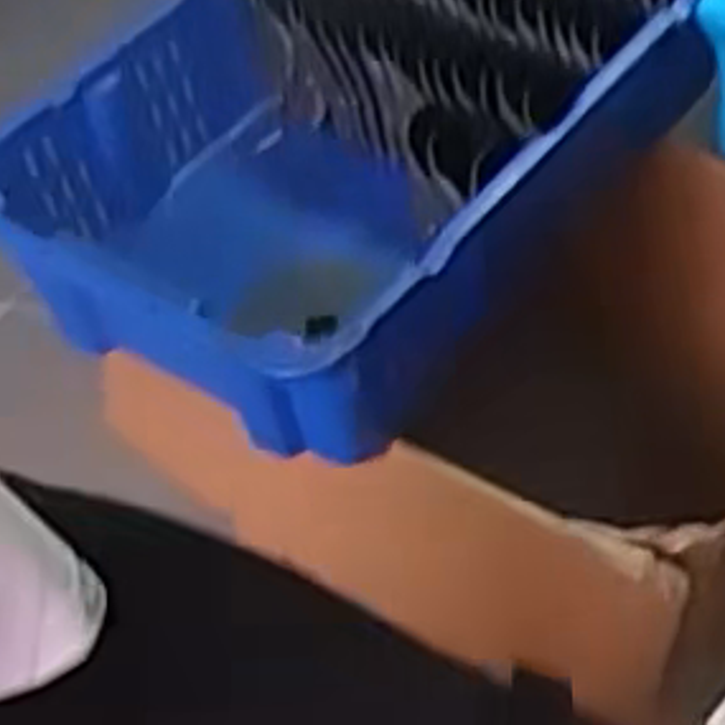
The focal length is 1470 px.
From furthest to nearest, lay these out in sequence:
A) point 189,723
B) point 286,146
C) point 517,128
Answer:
point 286,146
point 517,128
point 189,723

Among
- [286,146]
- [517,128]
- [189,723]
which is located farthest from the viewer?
[286,146]

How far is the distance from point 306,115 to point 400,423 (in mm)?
402

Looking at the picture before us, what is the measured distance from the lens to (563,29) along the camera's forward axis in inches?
53.89

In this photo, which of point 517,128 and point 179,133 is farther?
point 179,133

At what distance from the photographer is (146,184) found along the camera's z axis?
159.1cm

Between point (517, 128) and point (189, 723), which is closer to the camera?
point (189, 723)

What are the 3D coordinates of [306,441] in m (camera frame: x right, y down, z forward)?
(-0.044, 0.063, 1.212)

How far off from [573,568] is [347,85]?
0.551m

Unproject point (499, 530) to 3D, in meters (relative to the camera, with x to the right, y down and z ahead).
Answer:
(0.113, 0.137, 1.209)

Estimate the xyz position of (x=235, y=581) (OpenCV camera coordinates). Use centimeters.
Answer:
(-4.2, 7.3, 50.9)

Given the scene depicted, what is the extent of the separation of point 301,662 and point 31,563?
154 mm

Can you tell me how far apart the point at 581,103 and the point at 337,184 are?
339mm

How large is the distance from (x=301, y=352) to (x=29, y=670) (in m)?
0.734

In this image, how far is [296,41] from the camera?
144.6 cm

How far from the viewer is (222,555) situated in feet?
1.677

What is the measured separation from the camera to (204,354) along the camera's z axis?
3.857ft

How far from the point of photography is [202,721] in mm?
505

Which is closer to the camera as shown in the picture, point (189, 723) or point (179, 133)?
point (189, 723)

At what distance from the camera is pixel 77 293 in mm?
1233

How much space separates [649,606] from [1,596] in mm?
825

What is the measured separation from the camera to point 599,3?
137.8 cm

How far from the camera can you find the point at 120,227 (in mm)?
1550
